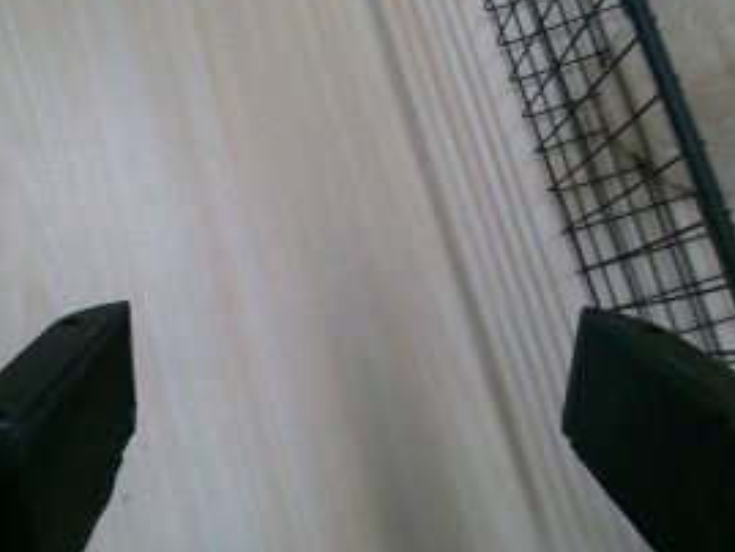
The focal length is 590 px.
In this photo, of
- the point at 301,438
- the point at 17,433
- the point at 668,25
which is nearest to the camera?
the point at 17,433

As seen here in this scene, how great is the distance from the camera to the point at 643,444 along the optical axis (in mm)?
83

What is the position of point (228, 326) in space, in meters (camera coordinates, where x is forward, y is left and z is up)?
(0.190, 0.046, -0.017)

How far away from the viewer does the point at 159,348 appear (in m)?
0.19

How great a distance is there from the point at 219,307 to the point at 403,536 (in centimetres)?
9.2

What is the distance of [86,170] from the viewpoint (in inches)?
7.71

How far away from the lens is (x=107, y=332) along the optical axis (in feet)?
0.27

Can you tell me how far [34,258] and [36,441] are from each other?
0.15 metres

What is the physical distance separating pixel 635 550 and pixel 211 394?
13.7 cm

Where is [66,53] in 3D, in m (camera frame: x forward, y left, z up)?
(0.202, 0.108, 0.080)

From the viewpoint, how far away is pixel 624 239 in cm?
19.8

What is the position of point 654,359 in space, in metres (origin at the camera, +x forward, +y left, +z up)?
(0.082, -0.037, -0.011)

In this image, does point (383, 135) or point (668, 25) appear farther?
point (383, 135)

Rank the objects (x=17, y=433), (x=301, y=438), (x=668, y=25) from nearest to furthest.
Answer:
(x=17, y=433) → (x=668, y=25) → (x=301, y=438)

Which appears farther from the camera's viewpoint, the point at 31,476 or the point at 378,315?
the point at 378,315

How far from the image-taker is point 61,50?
7.95 inches

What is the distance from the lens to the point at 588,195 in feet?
0.66

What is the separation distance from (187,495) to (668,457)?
0.485 ft

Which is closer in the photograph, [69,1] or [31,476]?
[31,476]

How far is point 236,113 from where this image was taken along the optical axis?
0.658ft

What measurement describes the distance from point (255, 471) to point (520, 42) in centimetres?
16.5

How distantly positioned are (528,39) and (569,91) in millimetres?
22

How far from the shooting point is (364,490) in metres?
0.18
